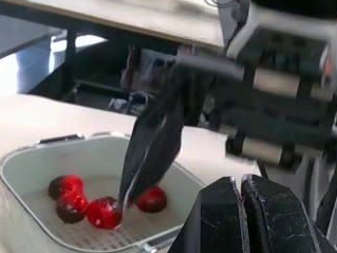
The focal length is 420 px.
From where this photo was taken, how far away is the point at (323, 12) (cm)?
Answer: The depth is 15.8 centimeters.
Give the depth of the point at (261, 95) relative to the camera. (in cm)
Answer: Around 16.6 centimeters.
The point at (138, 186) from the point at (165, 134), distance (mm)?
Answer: The distance is about 37 millimeters.
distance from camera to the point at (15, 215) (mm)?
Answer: 310 millimeters.
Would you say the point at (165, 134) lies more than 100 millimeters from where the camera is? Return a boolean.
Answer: True
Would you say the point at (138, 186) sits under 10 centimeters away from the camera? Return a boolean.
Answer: False
